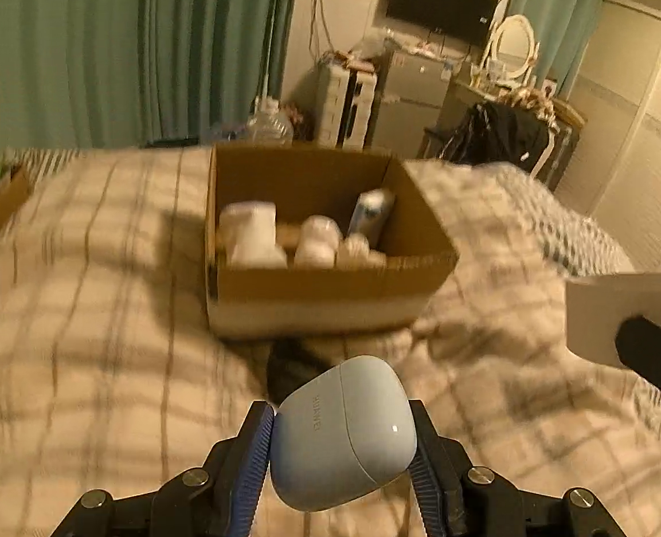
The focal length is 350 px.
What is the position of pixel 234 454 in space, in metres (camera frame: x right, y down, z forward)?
(-0.026, 0.049, 0.082)

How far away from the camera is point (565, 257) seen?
43.4 cm

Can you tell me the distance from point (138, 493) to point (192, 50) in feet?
7.89

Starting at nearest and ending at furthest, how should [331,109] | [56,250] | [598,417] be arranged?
[598,417] < [56,250] < [331,109]

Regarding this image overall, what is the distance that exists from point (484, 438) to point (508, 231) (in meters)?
0.30

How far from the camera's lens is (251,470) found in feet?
0.26

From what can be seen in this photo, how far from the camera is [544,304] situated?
344 millimetres

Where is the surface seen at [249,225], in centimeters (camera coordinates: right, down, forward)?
(-8.2, -4.5, 35.1)

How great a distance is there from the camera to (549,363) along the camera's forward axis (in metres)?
0.25

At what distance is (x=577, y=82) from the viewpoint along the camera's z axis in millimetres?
2104

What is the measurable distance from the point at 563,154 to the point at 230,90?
8.066ft

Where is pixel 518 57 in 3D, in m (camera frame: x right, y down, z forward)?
(1.351, -1.628, 2.000)

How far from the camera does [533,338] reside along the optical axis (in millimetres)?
274

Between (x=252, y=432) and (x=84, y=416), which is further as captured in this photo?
(x=84, y=416)

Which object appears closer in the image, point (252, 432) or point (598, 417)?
point (252, 432)

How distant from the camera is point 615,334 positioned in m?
0.09

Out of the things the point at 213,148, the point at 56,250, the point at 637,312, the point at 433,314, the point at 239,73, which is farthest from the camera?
the point at 239,73

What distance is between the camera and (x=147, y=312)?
0.27m

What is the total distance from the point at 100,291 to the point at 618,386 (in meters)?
0.48

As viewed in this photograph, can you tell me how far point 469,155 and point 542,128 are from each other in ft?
1.24

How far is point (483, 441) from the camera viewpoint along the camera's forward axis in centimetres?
22.4

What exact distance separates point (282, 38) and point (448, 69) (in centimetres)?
103.0
